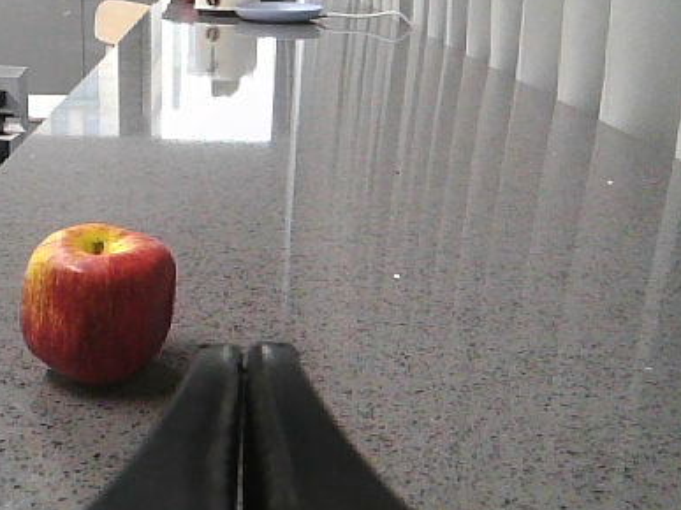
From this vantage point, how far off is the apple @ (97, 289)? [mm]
Somewhere near 383 mm.
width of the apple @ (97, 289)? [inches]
My estimate is 2.7 in.
